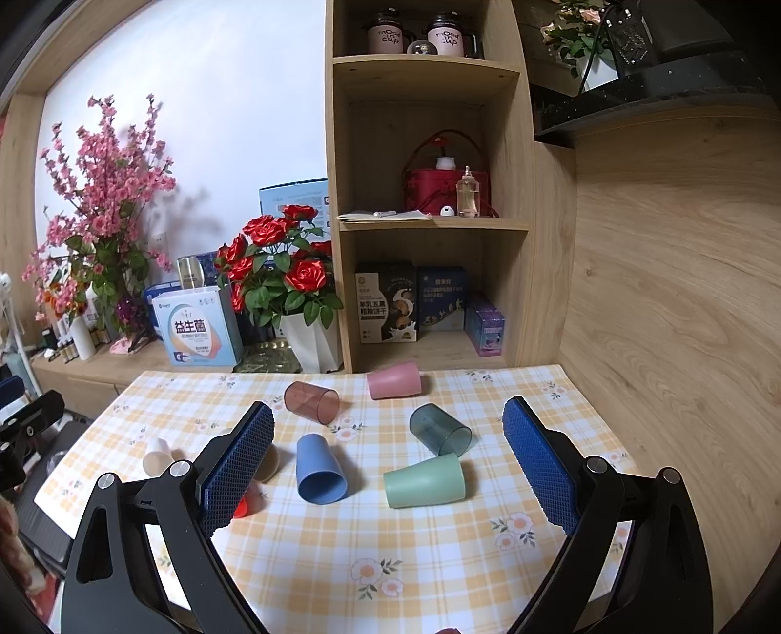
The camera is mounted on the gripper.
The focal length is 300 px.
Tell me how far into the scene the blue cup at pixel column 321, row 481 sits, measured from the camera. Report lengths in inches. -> 16.3
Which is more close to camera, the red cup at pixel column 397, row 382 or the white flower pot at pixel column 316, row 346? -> red cup
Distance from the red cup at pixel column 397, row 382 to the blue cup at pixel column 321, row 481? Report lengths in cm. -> 26.0
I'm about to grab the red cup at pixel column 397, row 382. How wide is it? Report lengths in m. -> 0.066
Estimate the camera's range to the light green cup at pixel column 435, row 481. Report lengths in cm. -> 35.5
